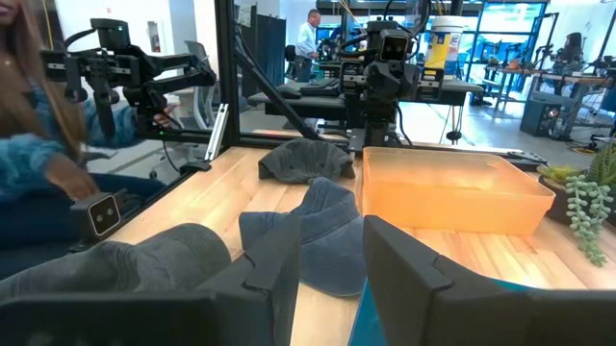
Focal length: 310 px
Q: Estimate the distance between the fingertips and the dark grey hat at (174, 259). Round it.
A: 23 centimeters
